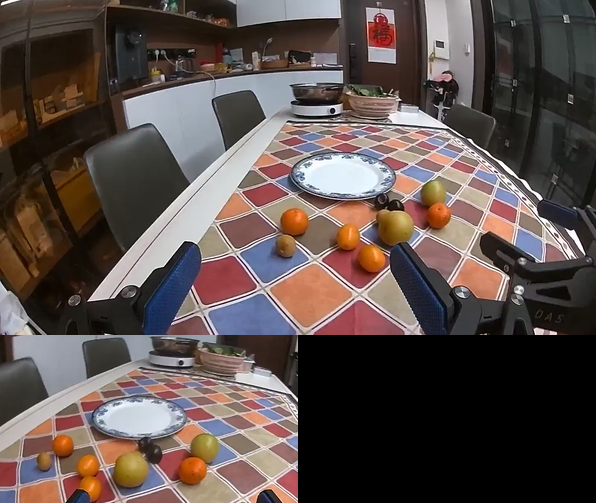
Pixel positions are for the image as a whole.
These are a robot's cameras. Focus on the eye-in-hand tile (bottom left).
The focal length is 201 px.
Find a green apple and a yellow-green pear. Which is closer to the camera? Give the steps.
Green apple: pixel (204, 448), depth ≈ 31.9 cm
Yellow-green pear: pixel (131, 470), depth ≈ 25.3 cm
Comparison: 25.3 < 31.9
Closer: yellow-green pear
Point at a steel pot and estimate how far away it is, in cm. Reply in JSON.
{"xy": [172, 350], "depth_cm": 94.3}
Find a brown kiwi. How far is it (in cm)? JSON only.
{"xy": [44, 461], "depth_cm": 26.8}
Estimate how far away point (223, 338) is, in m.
2.25
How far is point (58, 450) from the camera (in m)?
0.30
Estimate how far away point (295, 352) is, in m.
1.93
